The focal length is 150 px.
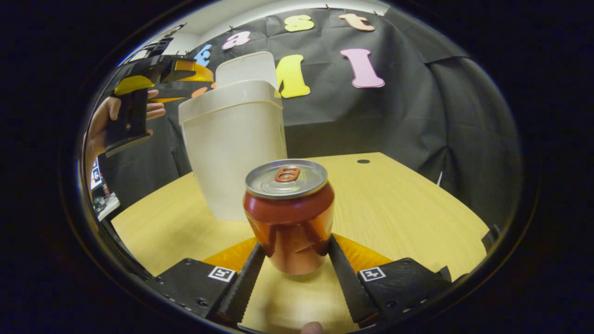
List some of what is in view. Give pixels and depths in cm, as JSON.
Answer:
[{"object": "can", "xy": [289, 215], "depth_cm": 7.8}, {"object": "table", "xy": [394, 204], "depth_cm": 26.5}]

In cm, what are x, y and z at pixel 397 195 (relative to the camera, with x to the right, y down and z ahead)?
(23.5, 6.3, 29.5)

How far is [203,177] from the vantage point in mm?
253

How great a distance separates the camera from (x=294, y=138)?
72.4cm

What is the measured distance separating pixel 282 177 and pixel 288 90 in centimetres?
72.6

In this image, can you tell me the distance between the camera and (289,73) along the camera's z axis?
0.604 meters

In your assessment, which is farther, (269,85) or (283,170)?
(269,85)

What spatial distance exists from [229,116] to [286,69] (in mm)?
645

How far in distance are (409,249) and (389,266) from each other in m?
0.152

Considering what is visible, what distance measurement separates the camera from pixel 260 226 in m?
0.084

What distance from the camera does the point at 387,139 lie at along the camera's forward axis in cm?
62.6

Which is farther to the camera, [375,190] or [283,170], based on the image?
[375,190]

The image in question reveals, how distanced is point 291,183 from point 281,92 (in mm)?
745

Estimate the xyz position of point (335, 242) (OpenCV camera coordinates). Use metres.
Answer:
(0.032, 0.072, 0.117)

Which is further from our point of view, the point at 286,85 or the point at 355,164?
the point at 286,85

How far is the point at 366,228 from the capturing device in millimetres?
222

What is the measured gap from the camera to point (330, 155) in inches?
28.87

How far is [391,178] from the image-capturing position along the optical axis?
386 millimetres
